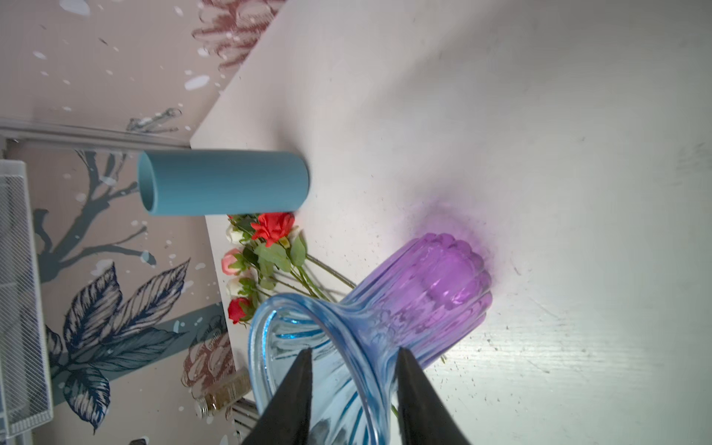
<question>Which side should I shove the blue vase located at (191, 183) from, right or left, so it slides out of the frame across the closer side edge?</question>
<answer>Right.</answer>
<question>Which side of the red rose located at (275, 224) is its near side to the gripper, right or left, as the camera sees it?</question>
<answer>Right.</answer>
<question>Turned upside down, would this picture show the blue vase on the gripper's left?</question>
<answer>No.</answer>
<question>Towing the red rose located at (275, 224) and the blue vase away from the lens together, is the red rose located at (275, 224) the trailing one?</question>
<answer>No.</answer>
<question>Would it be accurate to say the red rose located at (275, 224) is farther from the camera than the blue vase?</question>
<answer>Yes.</answer>
